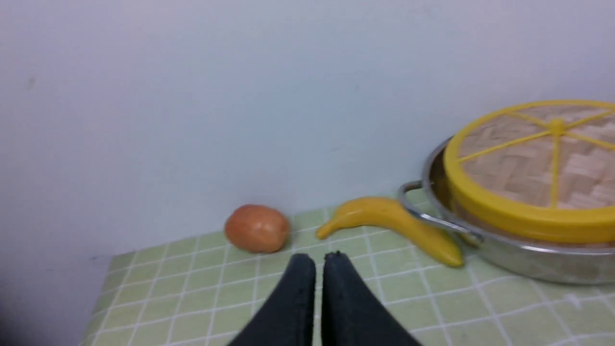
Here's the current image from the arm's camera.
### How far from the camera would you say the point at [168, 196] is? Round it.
60 centimetres

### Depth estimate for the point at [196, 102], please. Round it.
53 centimetres

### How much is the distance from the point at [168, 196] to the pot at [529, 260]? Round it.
45 centimetres

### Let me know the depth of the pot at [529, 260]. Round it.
38 centimetres

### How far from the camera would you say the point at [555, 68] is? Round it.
55 centimetres

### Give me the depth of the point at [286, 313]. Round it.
8 centimetres

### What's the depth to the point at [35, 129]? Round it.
54 centimetres

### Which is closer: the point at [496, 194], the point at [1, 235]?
The point at [496, 194]

